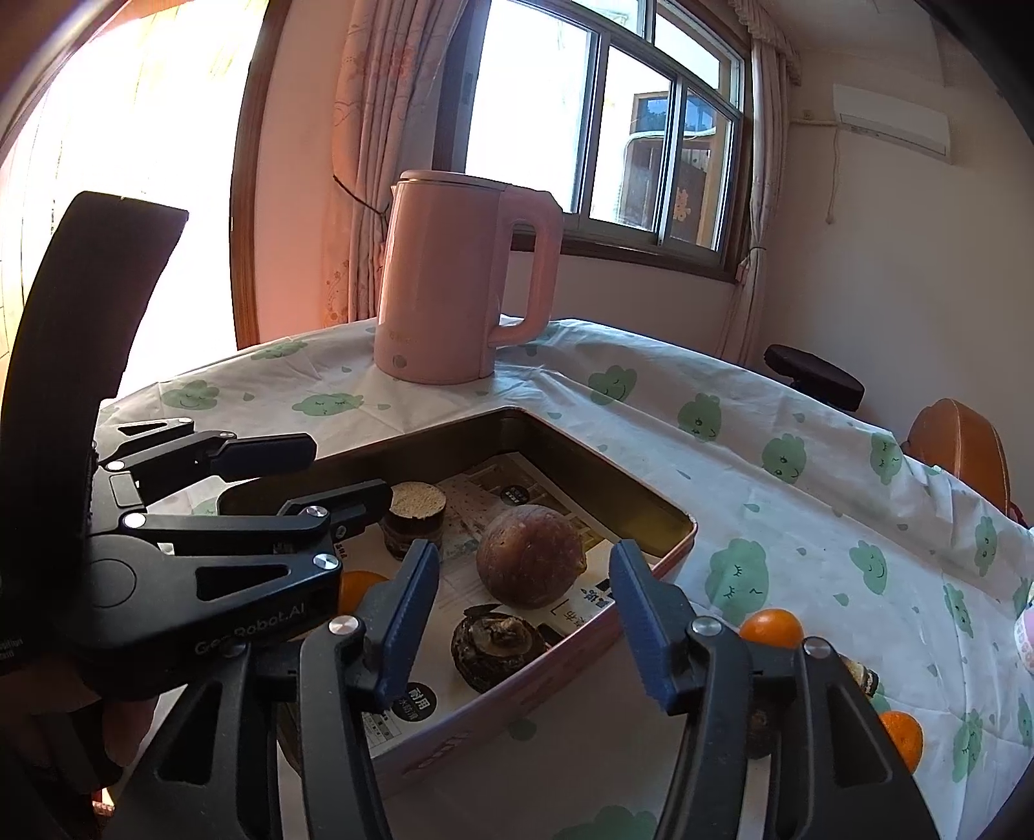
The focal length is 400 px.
Question: Would the large brown round fruit near (529, 552) turn out too wide for fingers spreading to 2 centimetres?
1: Yes 2: No
Answer: 1

Question: Seen from the camera, does the pink kettle appear farther or closer than the large brown round fruit near (529, 552)?
1: farther 2: closer
Answer: 1

Question: What depth direction, closer to the camera or farther from it, takes the pink kettle to the dark wrinkled fruit near (493, 645)?
1: closer 2: farther
Answer: 1

